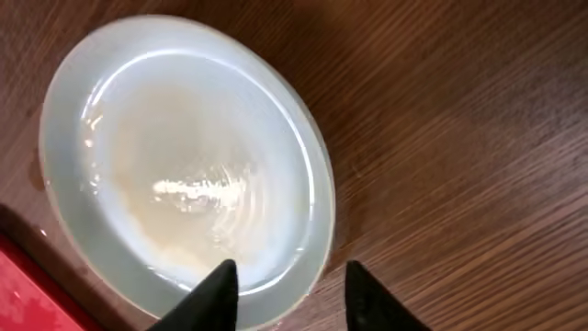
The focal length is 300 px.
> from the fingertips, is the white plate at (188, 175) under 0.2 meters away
yes
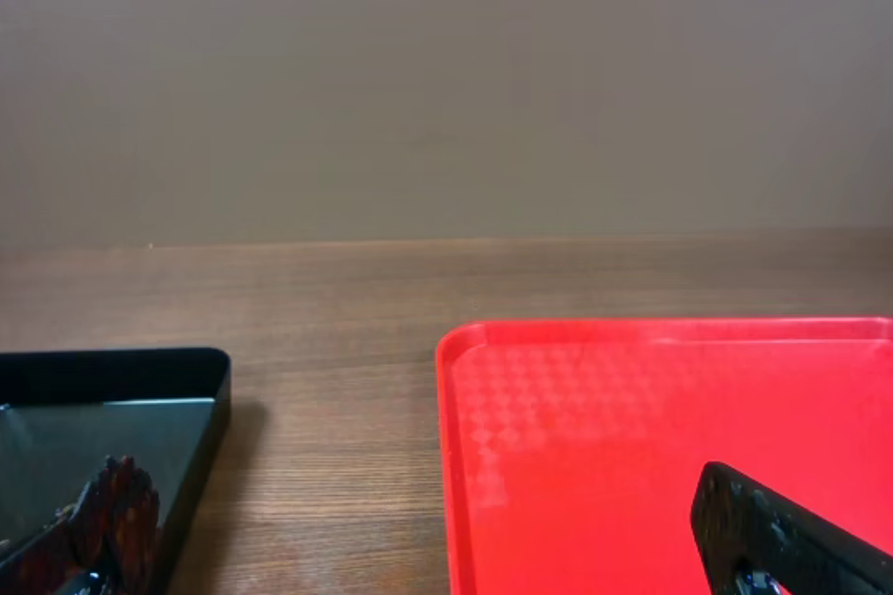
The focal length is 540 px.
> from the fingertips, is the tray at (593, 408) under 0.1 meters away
no
